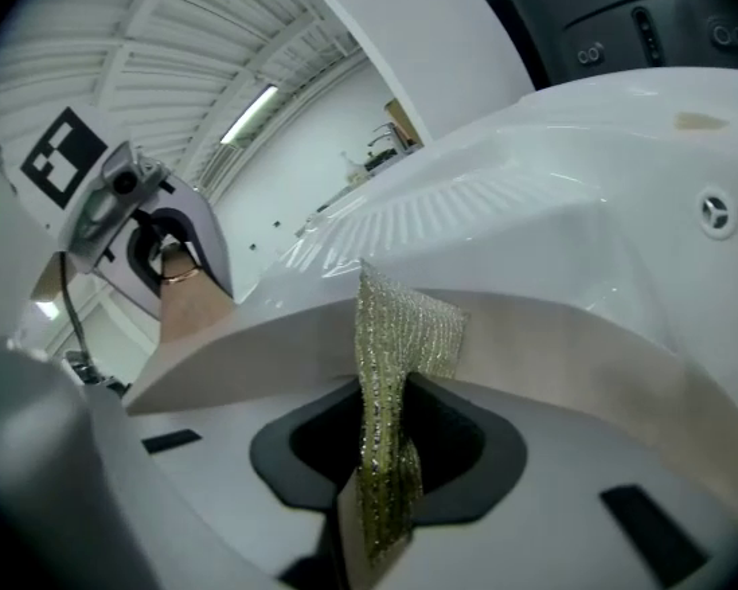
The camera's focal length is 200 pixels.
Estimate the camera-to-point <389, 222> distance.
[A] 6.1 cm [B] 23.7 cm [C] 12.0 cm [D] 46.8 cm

[B] 23.7 cm

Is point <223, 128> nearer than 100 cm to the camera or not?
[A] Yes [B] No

[B] No

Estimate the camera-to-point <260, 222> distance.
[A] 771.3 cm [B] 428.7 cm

[B] 428.7 cm

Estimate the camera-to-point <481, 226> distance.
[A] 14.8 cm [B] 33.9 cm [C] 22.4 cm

[A] 14.8 cm

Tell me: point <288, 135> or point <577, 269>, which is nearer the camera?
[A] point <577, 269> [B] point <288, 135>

[A] point <577, 269>

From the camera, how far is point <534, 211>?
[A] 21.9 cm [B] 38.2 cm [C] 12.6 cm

[C] 12.6 cm

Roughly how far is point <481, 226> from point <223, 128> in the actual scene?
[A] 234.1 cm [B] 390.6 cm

[B] 390.6 cm

